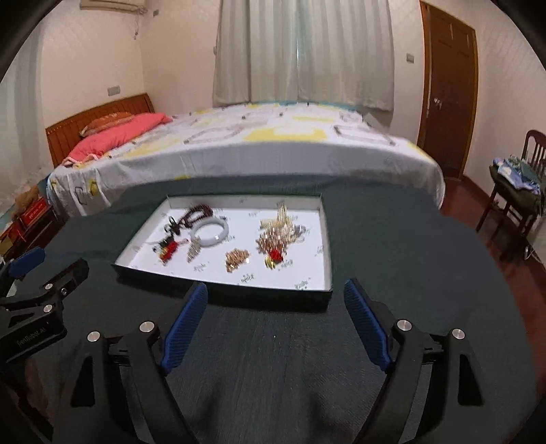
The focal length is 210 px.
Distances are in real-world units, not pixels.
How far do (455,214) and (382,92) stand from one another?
1.236 metres

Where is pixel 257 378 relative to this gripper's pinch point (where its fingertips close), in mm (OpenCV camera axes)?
(-20, 114, 42)

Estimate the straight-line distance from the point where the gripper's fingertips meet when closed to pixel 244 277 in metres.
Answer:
0.157

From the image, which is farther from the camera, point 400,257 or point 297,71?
point 297,71

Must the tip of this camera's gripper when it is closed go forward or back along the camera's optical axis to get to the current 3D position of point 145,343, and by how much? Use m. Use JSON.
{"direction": "back", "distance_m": 0.070}

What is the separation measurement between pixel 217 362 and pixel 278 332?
7.7cm

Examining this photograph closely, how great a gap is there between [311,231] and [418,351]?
0.296 metres

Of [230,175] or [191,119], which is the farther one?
[191,119]

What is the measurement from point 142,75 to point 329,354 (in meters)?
2.713

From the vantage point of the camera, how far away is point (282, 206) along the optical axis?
393 millimetres

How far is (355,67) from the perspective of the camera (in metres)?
1.297

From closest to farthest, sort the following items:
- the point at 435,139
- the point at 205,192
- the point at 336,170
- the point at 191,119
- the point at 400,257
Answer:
the point at 400,257 < the point at 205,192 < the point at 336,170 < the point at 191,119 < the point at 435,139

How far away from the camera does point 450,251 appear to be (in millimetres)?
283

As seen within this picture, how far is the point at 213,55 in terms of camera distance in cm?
141.7

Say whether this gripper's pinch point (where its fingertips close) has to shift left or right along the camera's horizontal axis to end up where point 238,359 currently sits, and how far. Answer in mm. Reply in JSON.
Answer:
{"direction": "left", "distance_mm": 41}

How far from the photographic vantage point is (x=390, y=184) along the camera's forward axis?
1.663ft

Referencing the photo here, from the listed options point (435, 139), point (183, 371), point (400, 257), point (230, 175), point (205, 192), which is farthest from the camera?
point (435, 139)

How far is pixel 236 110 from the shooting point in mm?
1391

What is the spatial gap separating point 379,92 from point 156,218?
1962mm

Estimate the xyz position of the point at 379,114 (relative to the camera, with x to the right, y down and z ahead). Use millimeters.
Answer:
(977, -1081, 1584)

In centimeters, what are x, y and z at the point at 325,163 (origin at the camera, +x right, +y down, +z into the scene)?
(13.6, -18.0, 54.3)

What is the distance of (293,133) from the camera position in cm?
62.0

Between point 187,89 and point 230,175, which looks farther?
point 187,89

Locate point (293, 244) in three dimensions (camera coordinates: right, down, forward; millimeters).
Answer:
(28, 25, 324)

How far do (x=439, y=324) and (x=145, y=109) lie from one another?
2.619 m

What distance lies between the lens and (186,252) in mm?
318

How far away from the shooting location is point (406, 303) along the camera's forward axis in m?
0.223
